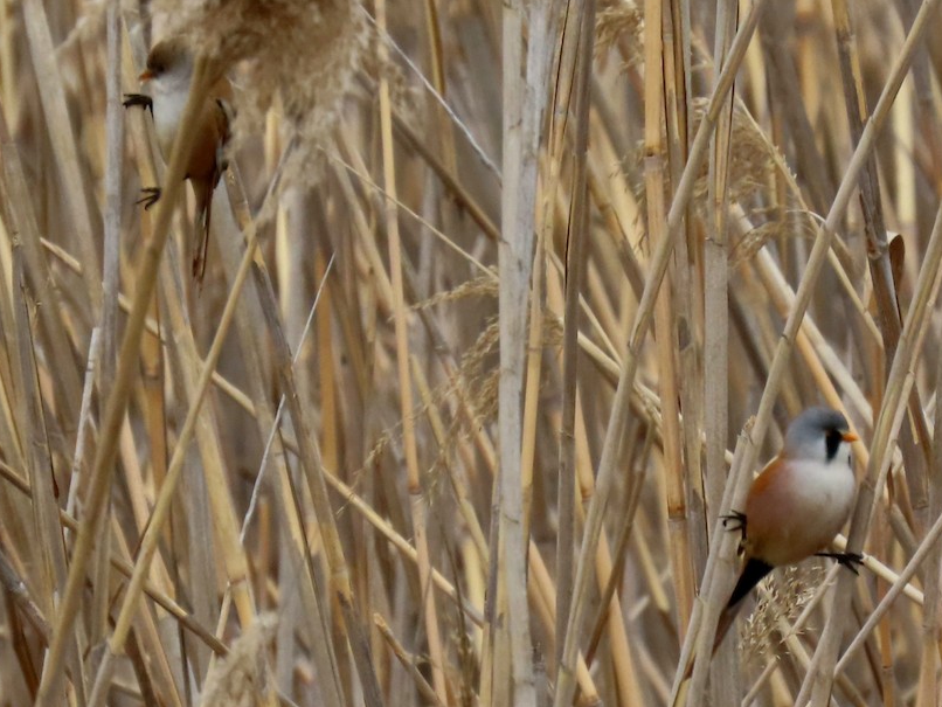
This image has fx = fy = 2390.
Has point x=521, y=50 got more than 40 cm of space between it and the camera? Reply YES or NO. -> YES
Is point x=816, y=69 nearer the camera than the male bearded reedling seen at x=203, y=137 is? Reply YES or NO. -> NO
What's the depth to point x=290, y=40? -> 79.5 cm
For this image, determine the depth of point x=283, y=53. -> 79.7 cm
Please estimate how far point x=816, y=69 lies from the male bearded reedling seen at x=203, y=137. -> 44.5 cm
